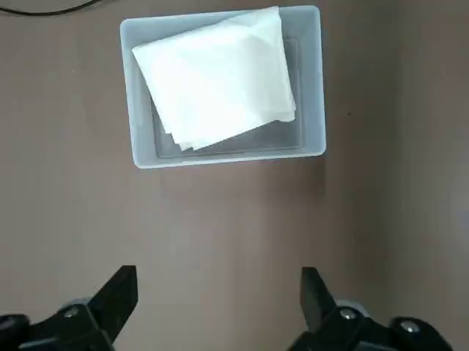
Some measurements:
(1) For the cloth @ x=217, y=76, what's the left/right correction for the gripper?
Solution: Left by 29 millimetres
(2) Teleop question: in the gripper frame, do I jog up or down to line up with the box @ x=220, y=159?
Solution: Up
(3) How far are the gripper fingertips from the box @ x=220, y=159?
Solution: 354 millimetres
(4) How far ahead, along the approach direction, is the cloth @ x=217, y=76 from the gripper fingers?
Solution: 346 millimetres
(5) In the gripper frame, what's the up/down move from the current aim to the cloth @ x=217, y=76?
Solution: Up by 182 millimetres
